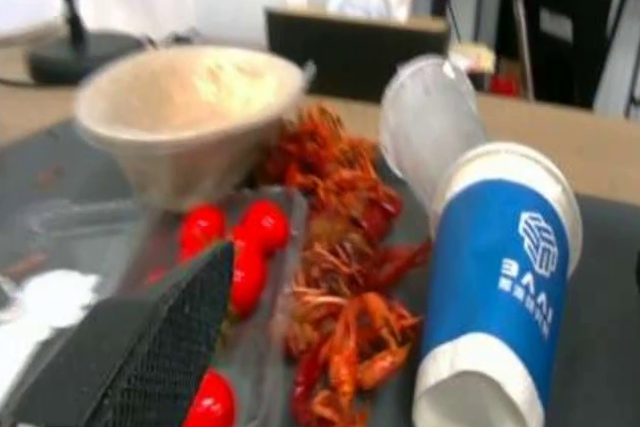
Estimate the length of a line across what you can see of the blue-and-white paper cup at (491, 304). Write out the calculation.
Real size: about 6.7 cm
Edge pixels: (430, 292), (560, 318)
Size in the image = sqrt((560 - 430)^2 + (318 - 292)^2) = 133 px
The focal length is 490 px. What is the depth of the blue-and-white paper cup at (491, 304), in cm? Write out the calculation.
Distance from the camera = focal length * real size / size in the image = 490 * 6.7 / 133 = 24.7 cm
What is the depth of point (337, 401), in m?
0.228
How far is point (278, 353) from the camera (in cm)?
24.0
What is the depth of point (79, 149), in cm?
48.1
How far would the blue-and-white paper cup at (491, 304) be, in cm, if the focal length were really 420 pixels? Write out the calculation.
Distance from the camera = focal length * real size / size in the image = 420 * 6.7 / 133 = 21.2 cm
